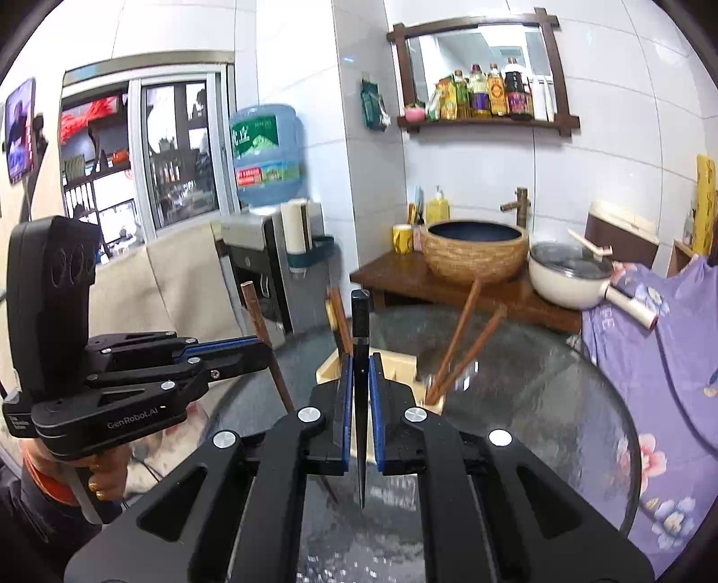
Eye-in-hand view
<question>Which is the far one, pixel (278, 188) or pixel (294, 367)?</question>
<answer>pixel (278, 188)</answer>
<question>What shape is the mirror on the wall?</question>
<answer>The mirror is rectangular.</answer>
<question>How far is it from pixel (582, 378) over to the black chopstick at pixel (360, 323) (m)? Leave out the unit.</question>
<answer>0.552</answer>
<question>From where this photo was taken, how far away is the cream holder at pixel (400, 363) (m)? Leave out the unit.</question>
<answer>0.323</answer>
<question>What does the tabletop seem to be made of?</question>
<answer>It seems to be made of clear glass.</answer>
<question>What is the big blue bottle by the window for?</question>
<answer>It is normally used to supply drinking water through a dispenser.</answer>
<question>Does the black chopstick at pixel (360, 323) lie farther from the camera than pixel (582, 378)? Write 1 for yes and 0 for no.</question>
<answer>0</answer>
